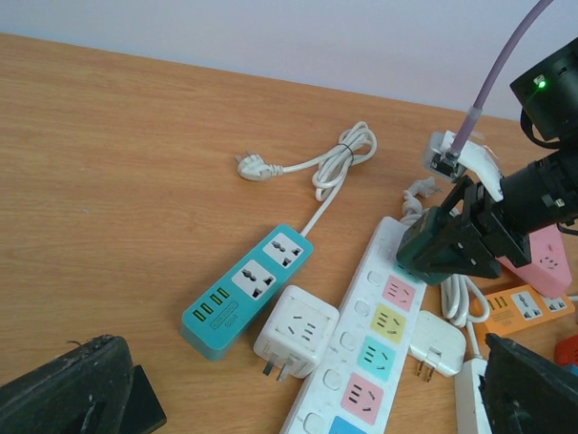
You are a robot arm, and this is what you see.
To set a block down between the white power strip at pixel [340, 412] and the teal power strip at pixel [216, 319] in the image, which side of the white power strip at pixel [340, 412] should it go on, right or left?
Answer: Left
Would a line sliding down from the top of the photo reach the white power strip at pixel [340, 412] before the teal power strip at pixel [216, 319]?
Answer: No
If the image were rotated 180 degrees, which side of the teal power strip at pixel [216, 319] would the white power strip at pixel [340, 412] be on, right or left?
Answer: Left
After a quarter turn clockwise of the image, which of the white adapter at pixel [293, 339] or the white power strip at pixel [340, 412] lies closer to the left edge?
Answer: The white power strip
